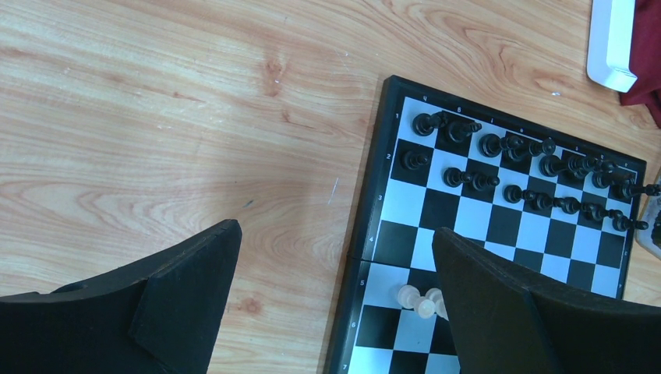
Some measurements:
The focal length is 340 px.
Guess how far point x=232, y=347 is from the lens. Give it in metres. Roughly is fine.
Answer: Approx. 0.24 metres.
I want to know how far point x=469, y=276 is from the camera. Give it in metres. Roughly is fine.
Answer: Approx. 0.11 metres.
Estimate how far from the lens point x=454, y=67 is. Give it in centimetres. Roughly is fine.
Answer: Approx. 29 centimetres.
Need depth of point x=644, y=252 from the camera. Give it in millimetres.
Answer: Approx. 349 millimetres.
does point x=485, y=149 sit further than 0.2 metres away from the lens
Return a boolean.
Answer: True
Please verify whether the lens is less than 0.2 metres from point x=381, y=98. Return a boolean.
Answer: False
